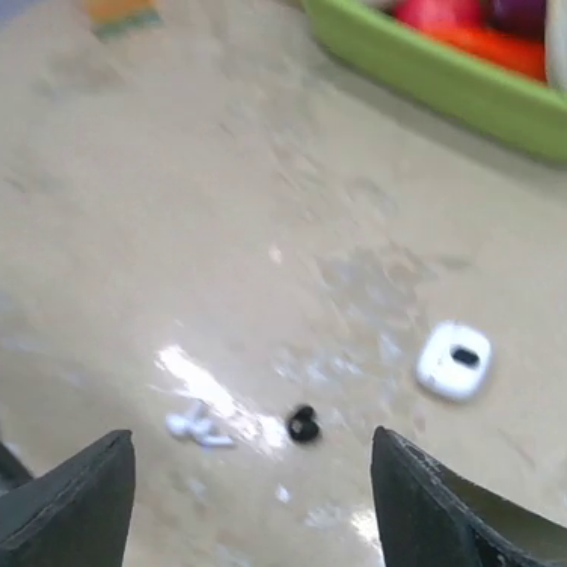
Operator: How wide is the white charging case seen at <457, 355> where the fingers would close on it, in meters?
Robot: 0.043 m.
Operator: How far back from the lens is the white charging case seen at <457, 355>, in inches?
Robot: 15.7 in.
